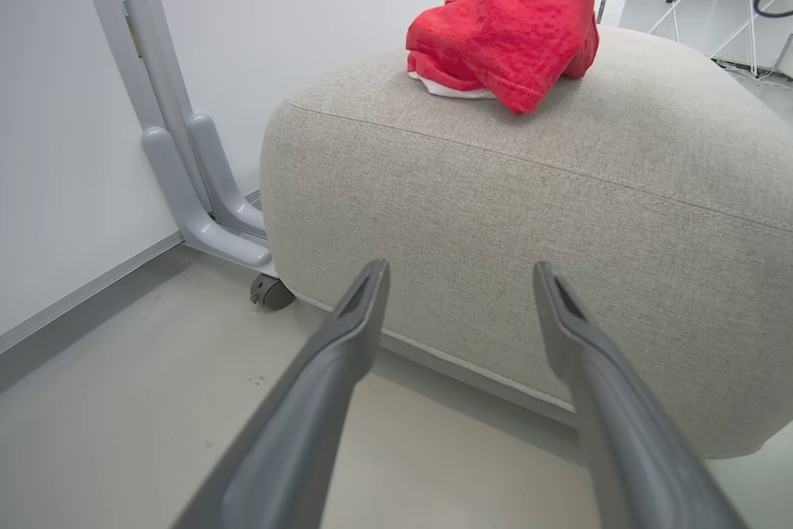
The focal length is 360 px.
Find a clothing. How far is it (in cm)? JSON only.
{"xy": [505, 47], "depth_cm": 25.6}
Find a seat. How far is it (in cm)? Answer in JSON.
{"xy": [567, 258], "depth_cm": 25.1}
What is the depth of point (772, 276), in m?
0.219
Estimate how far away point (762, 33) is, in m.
2.158
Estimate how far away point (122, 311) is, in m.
0.480
